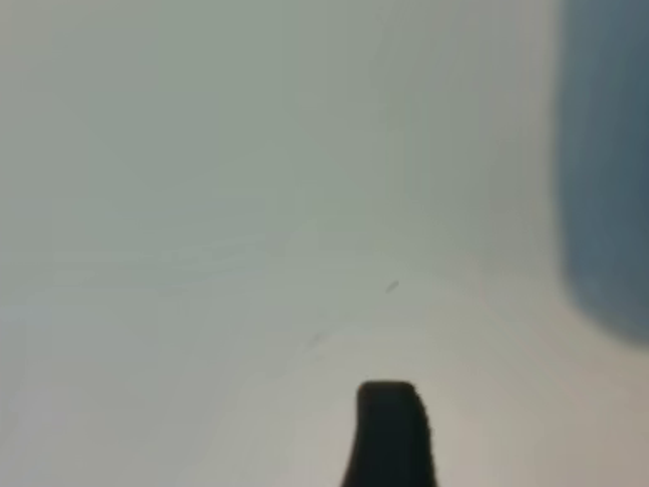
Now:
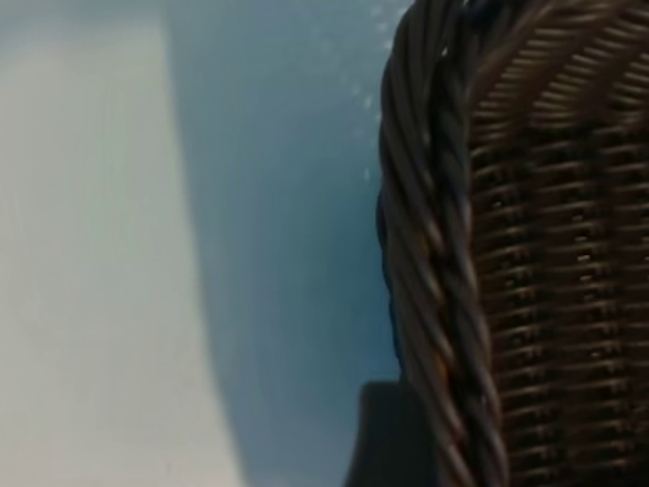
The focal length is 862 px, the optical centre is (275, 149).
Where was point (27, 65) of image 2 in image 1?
out of view
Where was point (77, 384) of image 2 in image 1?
[447, 183]
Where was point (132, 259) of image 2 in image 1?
[506, 82]
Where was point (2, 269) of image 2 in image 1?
[398, 75]
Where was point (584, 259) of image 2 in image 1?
out of view
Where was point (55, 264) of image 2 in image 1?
[442, 77]
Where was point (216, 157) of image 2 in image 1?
out of view
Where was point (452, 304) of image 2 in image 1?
out of view
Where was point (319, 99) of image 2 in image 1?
out of view
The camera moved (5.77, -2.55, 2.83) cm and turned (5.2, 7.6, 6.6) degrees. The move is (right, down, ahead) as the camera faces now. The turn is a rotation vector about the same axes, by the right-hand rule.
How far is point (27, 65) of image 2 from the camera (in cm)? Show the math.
Same point in image 1: out of view, so can't triangulate
Depth ≈ 18.4 cm
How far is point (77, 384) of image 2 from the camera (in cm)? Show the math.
Same point in image 1: (447, 183)
Lens distortion: small
Without the rotation = (447, 183) rotated by (-5.2, -7.6, -6.6) degrees = (339, 247)
Shift in x = 339 - 77 = 262 px
Pixels from centre = 339 - 275 = 64 px
Depth = (focal length · move right - pixels from centre · move ahead) / shift = (862 · 5.77 - 64 · 2.83) / 262 = (4973.74 - 181.12) / 262 = 4792.62 / 262 = 18.3 cm
